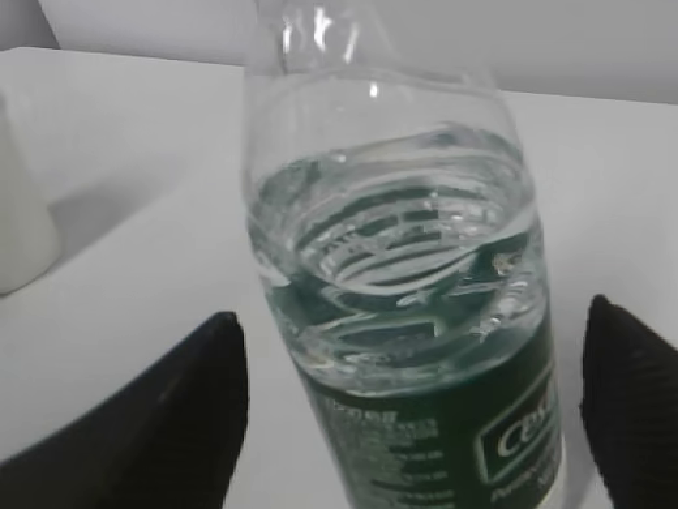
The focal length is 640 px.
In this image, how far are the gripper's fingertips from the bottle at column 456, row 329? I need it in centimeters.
Around 0.9 centimeters to the bottle at column 456, row 329.
